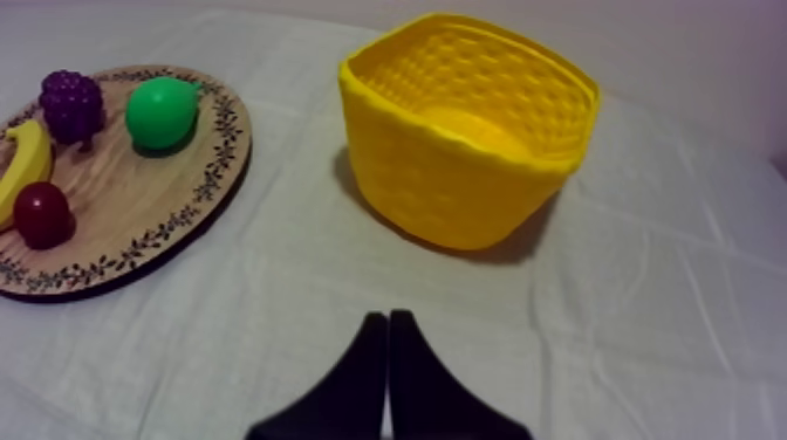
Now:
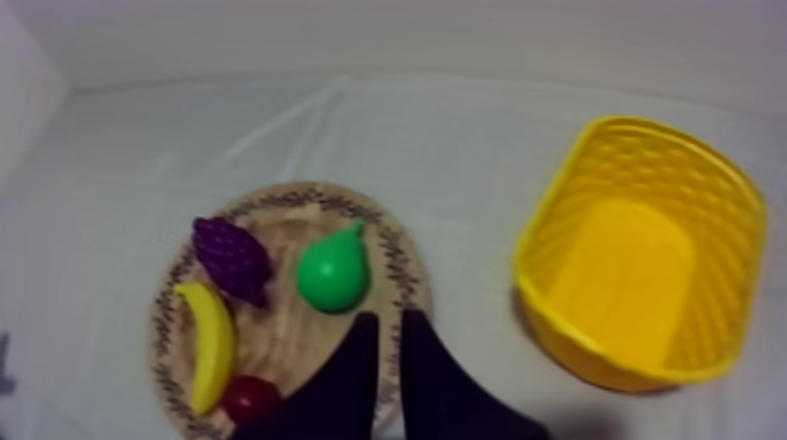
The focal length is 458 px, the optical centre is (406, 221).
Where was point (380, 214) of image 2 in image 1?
[220, 87]
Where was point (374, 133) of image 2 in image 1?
[232, 45]
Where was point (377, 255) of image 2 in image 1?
[208, 115]
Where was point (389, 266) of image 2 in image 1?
[217, 122]
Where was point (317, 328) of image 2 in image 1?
[132, 167]
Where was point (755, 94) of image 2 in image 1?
[601, 68]
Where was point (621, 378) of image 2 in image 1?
[447, 186]
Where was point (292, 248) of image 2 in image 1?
hidden
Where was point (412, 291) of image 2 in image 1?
[233, 139]
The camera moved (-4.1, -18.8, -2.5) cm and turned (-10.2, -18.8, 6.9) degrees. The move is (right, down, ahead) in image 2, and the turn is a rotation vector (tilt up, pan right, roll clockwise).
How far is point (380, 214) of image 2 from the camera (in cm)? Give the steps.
Same point in image 1: (220, 87)
Lens distortion: too large to triangulate
Estimated depth ≈ 45.4 cm
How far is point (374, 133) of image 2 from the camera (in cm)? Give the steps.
Same point in image 1: (232, 45)
Lens distortion: too large to triangulate
Estimated depth ≈ 53.6 cm
